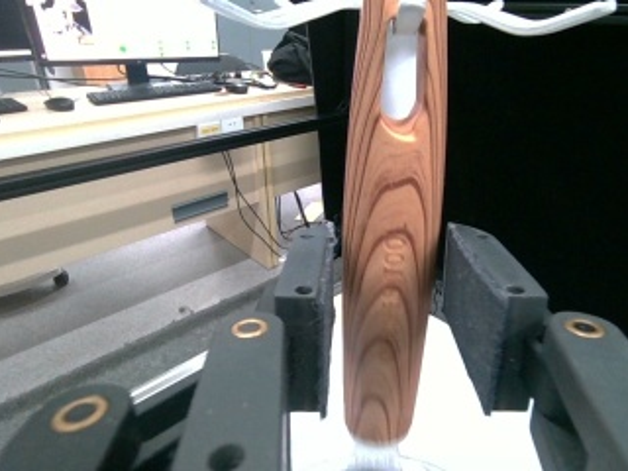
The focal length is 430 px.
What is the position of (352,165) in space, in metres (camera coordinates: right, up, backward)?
(0.009, 0.017, -0.101)

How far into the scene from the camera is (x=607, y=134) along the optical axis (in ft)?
3.117

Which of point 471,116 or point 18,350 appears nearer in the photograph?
point 471,116

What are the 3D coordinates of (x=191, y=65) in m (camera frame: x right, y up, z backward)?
(-0.522, 0.728, -1.866)

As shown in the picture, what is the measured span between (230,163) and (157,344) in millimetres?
696

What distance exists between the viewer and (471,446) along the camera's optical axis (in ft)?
1.425

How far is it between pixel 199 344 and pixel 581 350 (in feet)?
5.200

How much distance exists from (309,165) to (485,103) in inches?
33.57

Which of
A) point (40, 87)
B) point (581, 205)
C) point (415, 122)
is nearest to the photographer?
point (415, 122)

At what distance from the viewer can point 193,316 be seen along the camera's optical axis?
166.2cm

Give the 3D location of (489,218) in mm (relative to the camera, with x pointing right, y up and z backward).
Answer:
(542, 51, -1276)

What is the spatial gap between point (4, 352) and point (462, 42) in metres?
1.779

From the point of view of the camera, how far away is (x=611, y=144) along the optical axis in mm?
951

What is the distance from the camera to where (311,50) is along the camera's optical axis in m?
1.302

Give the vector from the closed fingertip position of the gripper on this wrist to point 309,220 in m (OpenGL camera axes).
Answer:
(-0.038, 0.079, -1.979)

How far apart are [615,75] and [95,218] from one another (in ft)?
4.864

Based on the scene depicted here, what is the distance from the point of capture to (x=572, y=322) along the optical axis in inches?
2.62

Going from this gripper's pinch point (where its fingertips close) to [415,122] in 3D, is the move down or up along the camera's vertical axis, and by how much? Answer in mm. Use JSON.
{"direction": "up", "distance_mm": 33}

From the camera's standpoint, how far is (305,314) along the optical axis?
0.077 meters

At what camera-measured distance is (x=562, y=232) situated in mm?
1118

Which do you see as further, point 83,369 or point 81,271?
point 81,271

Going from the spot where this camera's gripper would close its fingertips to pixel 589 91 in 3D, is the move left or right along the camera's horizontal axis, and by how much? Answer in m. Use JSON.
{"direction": "right", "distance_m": 0.627}

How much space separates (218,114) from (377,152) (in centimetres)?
146.6

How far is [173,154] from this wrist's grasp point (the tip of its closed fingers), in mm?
1086

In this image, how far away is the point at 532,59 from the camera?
1012mm

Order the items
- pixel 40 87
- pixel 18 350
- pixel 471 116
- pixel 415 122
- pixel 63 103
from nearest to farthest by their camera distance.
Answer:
pixel 415 122
pixel 471 116
pixel 63 103
pixel 18 350
pixel 40 87

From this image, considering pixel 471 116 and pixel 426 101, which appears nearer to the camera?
pixel 426 101
